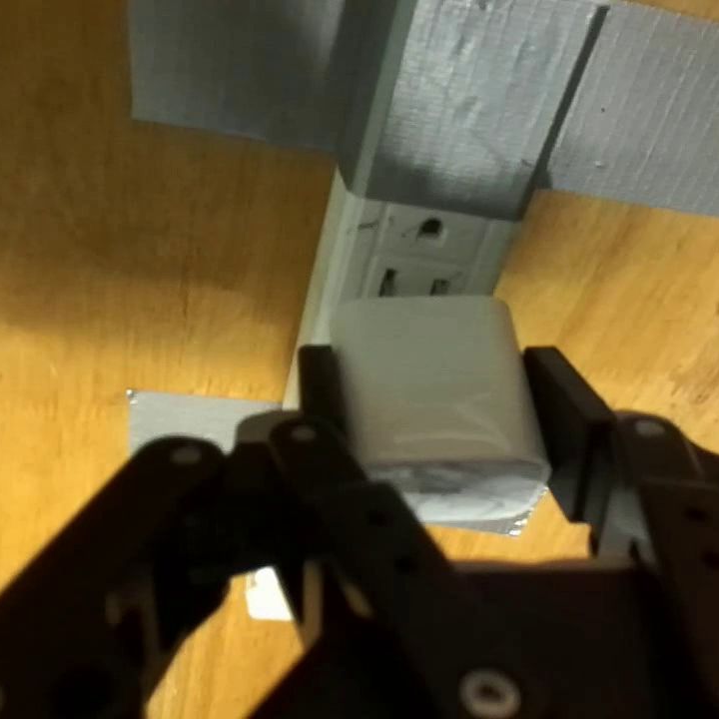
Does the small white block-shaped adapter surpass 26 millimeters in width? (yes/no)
yes
